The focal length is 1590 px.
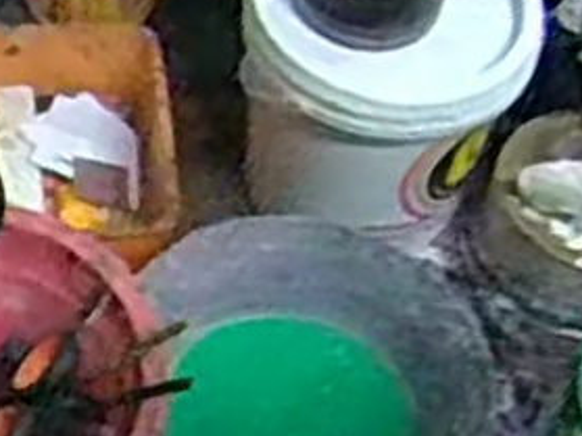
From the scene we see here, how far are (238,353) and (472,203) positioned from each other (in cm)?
14.7

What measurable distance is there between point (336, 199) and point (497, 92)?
0.298 feet

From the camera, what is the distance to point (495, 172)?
0.737 metres

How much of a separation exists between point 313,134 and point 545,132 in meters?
0.121

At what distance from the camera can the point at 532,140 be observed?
2.425 feet

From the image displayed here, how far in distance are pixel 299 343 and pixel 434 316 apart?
0.063 metres

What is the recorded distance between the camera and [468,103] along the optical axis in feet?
2.182

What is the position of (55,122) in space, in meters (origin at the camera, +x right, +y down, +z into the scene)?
(-0.115, -0.047, 0.774)

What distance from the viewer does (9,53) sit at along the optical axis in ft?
2.502

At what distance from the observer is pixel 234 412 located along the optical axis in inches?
25.20

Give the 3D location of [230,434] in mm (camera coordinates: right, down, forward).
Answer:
(-24, 86, 635)

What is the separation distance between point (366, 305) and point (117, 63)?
0.180 m

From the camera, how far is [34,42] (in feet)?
2.501

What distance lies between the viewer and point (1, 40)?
0.757 m

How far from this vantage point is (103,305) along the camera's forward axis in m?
0.592

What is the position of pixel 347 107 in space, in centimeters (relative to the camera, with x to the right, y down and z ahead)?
(2.3, -4.6, 67.1)

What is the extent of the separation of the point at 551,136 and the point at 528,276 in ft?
0.212

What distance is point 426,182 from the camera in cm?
71.0
